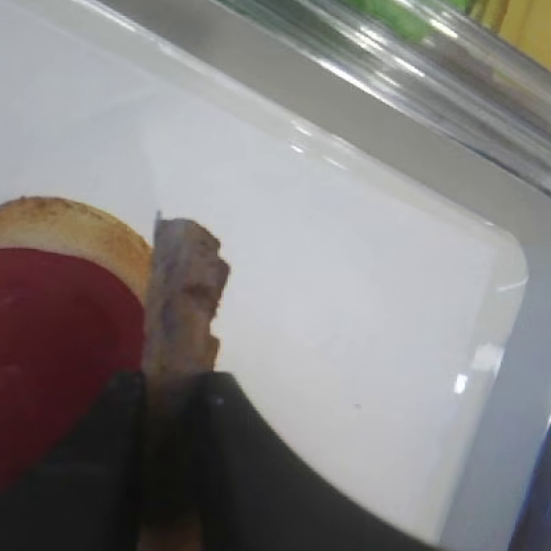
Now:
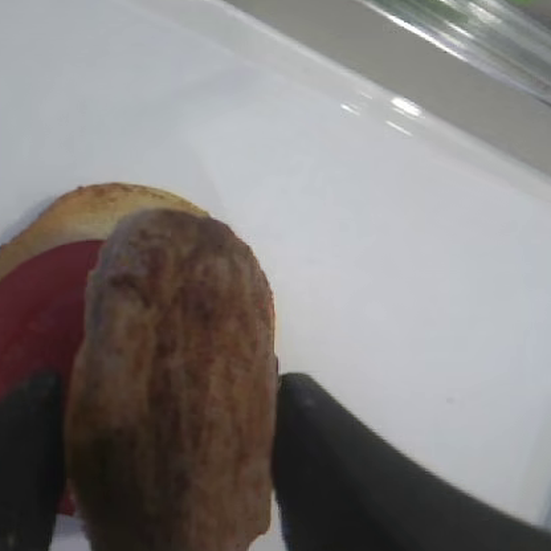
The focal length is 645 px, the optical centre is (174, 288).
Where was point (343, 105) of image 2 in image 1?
[267, 132]
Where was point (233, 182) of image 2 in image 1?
[165, 198]
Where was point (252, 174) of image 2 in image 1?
[182, 191]
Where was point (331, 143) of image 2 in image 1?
[256, 166]
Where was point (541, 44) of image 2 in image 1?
[436, 84]
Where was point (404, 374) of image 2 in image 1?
[319, 378]
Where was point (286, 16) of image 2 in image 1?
[215, 50]
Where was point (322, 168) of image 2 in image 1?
[247, 188]
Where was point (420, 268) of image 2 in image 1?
[335, 282]
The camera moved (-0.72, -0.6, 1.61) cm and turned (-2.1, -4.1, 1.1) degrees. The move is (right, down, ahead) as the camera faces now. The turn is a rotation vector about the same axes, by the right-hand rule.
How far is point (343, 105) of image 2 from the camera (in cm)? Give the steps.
Match in image 1: (267, 132)
Lens distortion: small
Without the rotation = (267, 132) rotated by (2.1, 4.1, -1.1) degrees = (313, 102)
Shift in x = 313 − 343 = -30 px
Pixels from centre = 313 − 174 = 139 px
Depth = (focal length × move right − pixels from centre × move ahead) / shift = (645 × (-0.72) − 139 × 1.61) / (-30) = (-464.4 − 223.79) / (-30) = -688.19 / (-30) = 22.9 cm
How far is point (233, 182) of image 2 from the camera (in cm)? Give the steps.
Match in image 1: (165, 198)
Lens distortion: small
Without the rotation = (165, 198) rotated by (2.1, 4.1, -1.1) degrees = (209, 173)
Shift in x = 209 − 233 = -24 px
Pixels from centre = 209 − 174 = 35 px
Depth = (focal length × move right − pixels from centre × move ahead) / shift = (645 × (-0.72) − 35 × 1.61) / (-24) = (-464.4 − 56.35) / (-24) = -520.75 / (-24) = 21.7 cm
